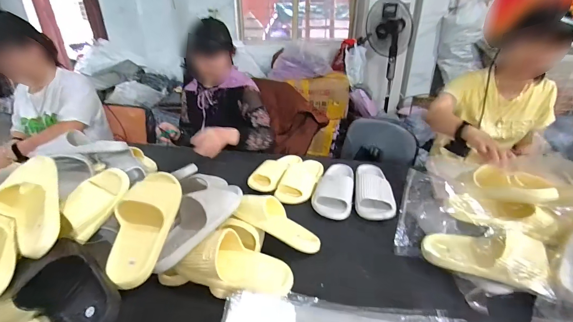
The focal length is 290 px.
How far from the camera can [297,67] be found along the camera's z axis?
2.374 meters

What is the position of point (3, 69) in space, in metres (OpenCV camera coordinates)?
(-1.323, -0.427, 1.350)

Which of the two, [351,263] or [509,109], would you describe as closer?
[351,263]

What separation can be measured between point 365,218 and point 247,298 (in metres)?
0.411

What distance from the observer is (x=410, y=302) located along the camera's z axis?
1.869 ft

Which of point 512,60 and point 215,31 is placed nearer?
point 512,60

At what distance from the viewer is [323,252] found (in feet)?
2.238

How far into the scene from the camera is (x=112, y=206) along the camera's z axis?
60.8 centimetres

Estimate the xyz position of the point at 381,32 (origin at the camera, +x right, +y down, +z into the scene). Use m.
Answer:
(0.855, -1.154, 2.593)

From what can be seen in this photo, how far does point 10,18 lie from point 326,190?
4.973 ft

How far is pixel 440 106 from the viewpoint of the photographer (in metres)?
1.045

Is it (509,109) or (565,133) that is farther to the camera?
(565,133)

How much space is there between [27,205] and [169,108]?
7.182 ft

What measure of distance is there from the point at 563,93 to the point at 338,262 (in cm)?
249.3

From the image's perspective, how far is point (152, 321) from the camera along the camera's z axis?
21.41 inches

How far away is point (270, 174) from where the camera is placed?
36.65 inches

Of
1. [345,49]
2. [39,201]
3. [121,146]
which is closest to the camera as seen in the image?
[39,201]

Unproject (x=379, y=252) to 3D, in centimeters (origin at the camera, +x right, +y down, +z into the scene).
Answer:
(21.2, 20.7, 65.6)

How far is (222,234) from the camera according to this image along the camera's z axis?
0.595 meters

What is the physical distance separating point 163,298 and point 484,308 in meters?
0.605

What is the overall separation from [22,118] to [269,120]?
114.4 cm

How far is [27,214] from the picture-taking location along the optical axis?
0.565 meters

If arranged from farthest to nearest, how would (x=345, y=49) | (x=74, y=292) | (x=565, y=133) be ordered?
1. (x=345, y=49)
2. (x=565, y=133)
3. (x=74, y=292)
